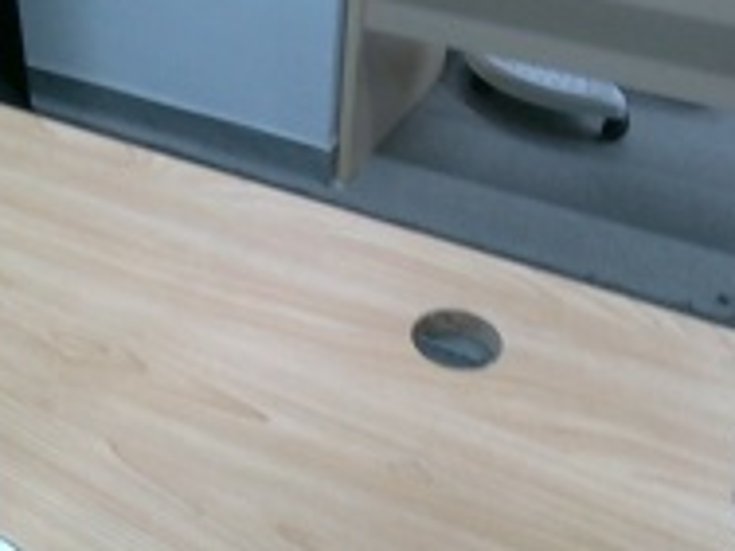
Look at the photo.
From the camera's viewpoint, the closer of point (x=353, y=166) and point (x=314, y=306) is point (x=314, y=306).
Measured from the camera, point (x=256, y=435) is 403 millimetres away.
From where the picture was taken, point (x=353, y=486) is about 385 millimetres away.
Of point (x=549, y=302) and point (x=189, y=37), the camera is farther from point (x=189, y=37).
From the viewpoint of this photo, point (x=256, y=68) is 1631 millimetres away.
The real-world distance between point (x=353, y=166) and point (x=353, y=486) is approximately 1389 millimetres.
